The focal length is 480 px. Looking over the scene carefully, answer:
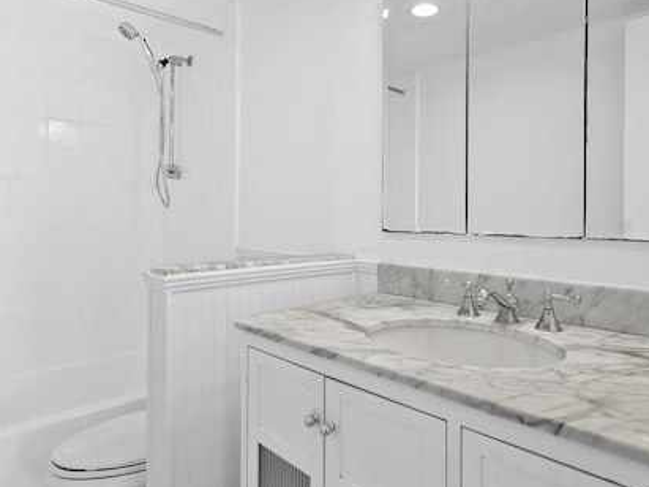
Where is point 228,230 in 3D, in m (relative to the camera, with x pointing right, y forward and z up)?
(-0.48, 2.41, 0.07)

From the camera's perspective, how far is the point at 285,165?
2084 mm

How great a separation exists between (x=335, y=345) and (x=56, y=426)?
63.0 inches

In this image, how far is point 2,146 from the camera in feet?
7.87

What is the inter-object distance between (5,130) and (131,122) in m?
0.63

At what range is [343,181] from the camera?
6.00 ft

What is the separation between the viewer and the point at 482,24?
1.41 meters

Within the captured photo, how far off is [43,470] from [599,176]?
229cm

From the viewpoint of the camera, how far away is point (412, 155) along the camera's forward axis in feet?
5.24

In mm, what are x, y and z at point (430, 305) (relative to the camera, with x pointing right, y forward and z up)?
(329, 1482, -192)

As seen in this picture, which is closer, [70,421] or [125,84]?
[70,421]

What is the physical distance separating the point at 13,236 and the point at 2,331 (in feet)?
1.54

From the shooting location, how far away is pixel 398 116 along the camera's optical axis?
5.34ft

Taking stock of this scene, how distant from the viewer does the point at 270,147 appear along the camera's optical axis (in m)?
2.15

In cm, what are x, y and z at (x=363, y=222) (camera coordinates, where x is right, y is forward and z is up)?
(15, 176, 8)

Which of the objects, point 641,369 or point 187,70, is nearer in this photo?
point 641,369

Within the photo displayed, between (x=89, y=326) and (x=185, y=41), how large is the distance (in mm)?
1666

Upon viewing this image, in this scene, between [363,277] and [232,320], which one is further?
[363,277]

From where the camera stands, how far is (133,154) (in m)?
2.85

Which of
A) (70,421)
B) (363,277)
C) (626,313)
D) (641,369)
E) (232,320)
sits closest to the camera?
(641,369)

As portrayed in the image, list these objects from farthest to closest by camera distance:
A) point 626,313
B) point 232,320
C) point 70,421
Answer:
point 70,421
point 232,320
point 626,313

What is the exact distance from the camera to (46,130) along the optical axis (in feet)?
8.29

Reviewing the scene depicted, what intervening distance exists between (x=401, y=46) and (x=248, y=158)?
965 millimetres
